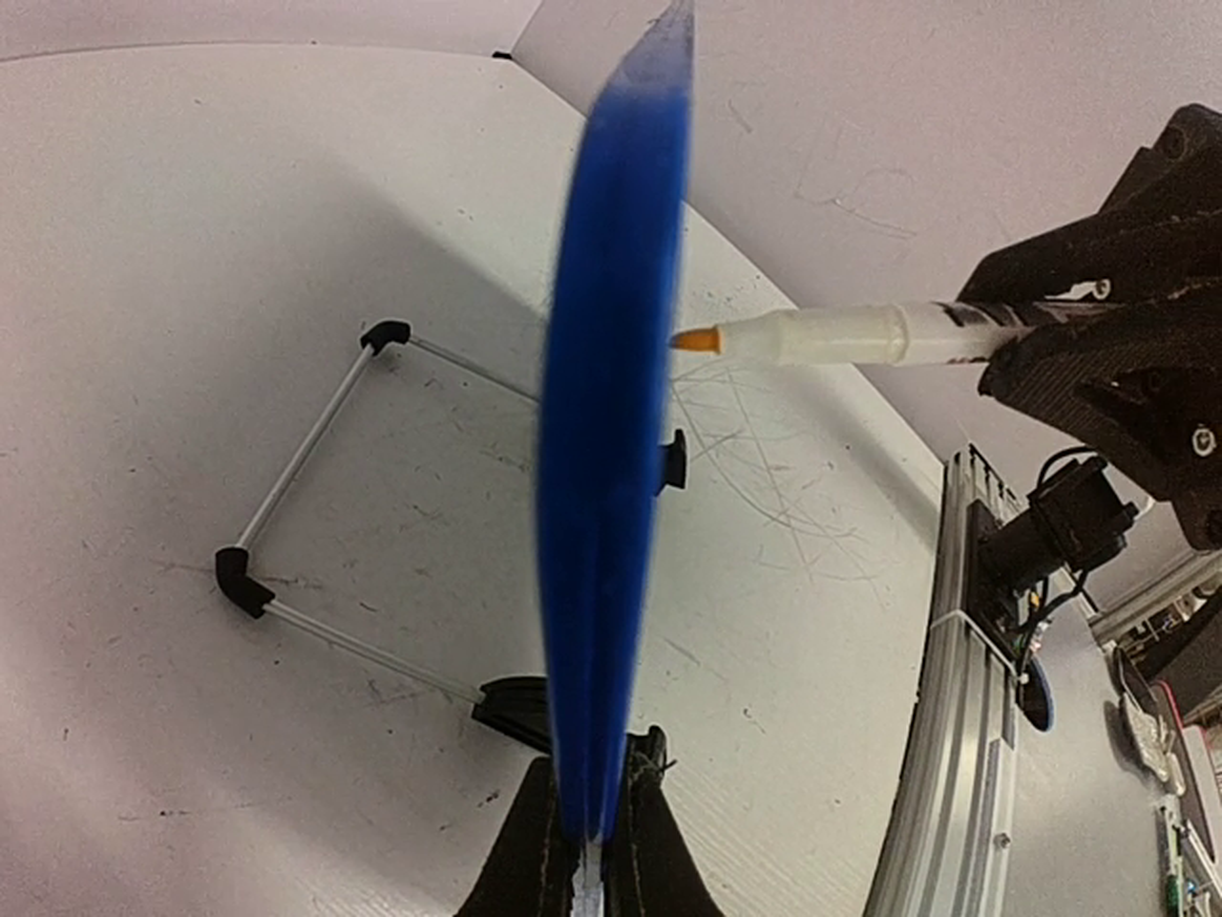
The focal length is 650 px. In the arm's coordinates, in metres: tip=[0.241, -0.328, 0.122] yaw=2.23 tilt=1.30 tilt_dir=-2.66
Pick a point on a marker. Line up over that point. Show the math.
Marker: at (892, 333)
Spot straight below the gripper: (386, 860)
Error right in the image ≈ 0.009 m
Error up in the image ≈ 0.043 m
Image right, in the arm's axes = (cos(yaw), sin(yaw)) = (cos(2.23), sin(2.23)) = (-0.612, 0.790)
Image up, in the arm's axes = (-sin(yaw), cos(yaw)) = (-0.790, -0.612)
Move = error right × image right + error up × image up = 0.009 × (-0.612, 0.790) + 0.043 × (-0.790, -0.612) = (-0.039, -0.019) m
New position = tip + move = (0.241, -0.328) + (-0.039, -0.019) = (0.202, -0.347) m
Length of the move = √((-0.039)² + (-0.019)²) = 0.043 m
Lined up to begin with (within 0.02 m)? 0.043 ≥ 0.02, so no
